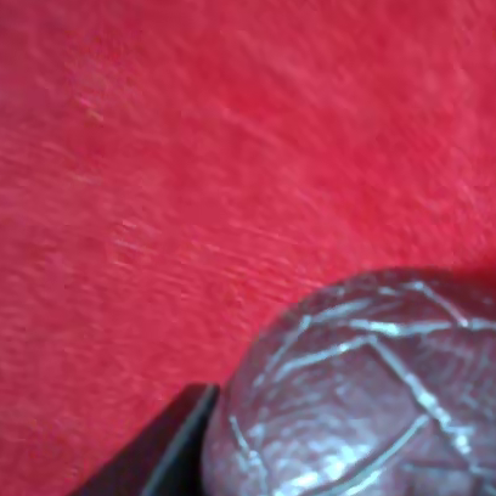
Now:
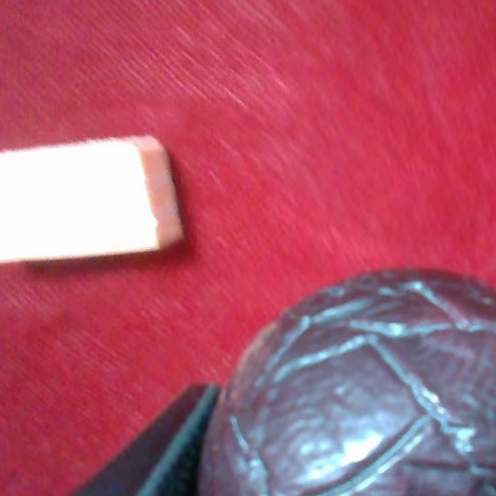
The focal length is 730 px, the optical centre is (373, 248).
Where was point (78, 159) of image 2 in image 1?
out of view
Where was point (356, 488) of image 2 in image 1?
moved
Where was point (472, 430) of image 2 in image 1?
moved
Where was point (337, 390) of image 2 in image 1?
moved
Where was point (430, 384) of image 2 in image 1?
moved
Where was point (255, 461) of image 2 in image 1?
moved
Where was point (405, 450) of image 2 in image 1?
moved
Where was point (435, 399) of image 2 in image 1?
moved
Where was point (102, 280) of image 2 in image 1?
out of view
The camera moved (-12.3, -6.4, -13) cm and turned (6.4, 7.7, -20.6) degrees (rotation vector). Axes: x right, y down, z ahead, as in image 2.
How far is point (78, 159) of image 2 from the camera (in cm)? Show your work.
Match in image 1: out of view, so can't triangulate
Estimated depth ≈ 23.6 cm
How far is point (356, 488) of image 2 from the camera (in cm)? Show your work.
Match in image 1: it moved, so can't triangulate
Estimated depth ≈ 7.9 cm
